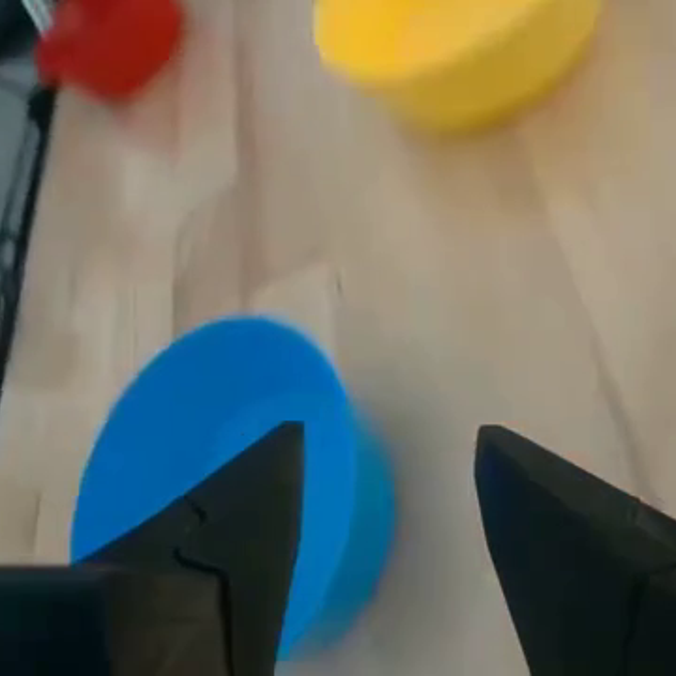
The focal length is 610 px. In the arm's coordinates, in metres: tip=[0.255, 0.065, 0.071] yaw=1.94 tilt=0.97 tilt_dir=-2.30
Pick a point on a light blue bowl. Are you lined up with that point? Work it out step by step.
Light blue bowl: at (190, 417)
Where the gripper would land if lowered straight down: (552, 521)
Gap right in the image ≈ -0.125 m
Gap up in the image ≈ 0.046 m
Image right, in the arm's axes = (cos(yaw), sin(yaw)) = (cos(1.94), sin(1.94)) = (-0.361, 0.933)
Image up, in the arm's axes = (-sin(yaw), cos(yaw)) = (-0.933, -0.361)
Move = gap right × image right + gap up × image up = -0.125 × (-0.361, 0.933) + 0.046 × (-0.933, -0.361) = (0.002, -0.133) m
New position = tip + move = (0.255, 0.065) + (0.002, -0.133) = (0.257, -0.068) m
Distance to move = √(0.002² + (-0.133)²) = 0.133 m
Lined up (within 0.02 m)? 0.133 ≥ 0.02, so no
